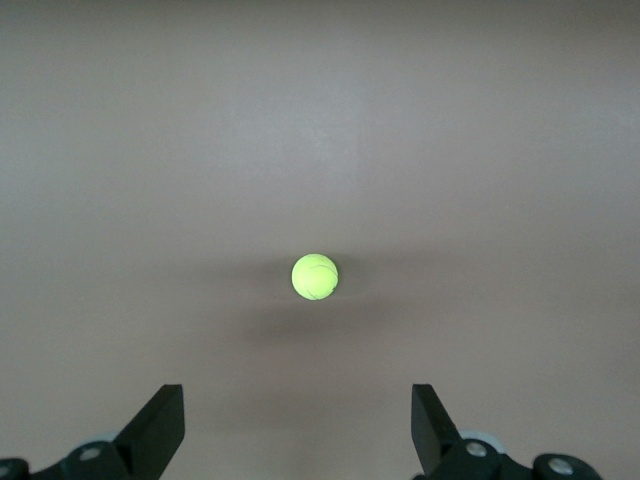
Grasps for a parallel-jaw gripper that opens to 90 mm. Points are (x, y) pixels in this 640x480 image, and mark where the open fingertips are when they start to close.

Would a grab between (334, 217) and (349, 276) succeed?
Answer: No

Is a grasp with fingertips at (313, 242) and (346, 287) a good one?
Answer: No

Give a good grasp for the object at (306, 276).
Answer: [[285, 275], [343, 275]]

